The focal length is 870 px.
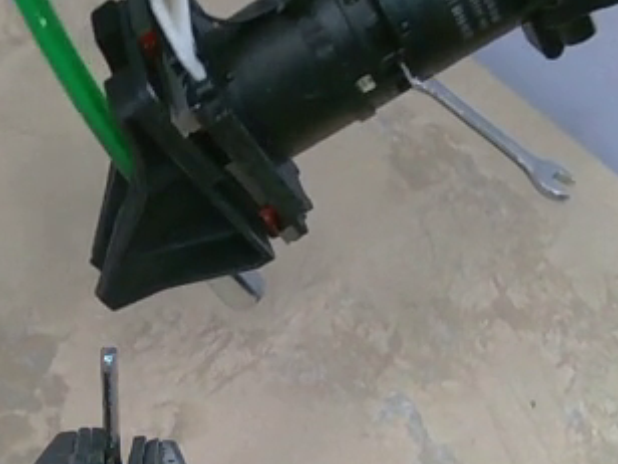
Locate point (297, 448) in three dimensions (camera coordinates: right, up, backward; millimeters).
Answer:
(-7, -121, -479)

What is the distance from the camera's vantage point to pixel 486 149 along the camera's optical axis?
28.53 inches

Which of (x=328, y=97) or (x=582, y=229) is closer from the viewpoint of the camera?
(x=328, y=97)

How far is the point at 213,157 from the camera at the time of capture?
0.313 metres

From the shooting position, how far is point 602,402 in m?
0.592

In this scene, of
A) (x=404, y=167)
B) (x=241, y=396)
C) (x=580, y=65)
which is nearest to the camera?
(x=241, y=396)

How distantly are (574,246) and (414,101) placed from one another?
16.7 cm

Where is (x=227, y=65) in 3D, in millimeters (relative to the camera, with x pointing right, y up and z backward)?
(-30, 57, -307)

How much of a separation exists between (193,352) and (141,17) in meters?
0.249

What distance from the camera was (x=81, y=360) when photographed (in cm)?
46.2

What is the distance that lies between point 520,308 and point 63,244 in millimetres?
315

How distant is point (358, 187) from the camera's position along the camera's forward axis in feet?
2.093

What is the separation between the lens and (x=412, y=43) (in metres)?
0.303

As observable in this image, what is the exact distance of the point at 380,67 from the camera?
30.9cm

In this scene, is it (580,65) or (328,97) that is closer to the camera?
(328,97)

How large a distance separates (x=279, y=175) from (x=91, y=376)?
0.199 meters

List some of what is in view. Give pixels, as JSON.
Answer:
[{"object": "thin silver metal key", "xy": [107, 390]}]

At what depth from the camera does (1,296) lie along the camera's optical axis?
0.468 m
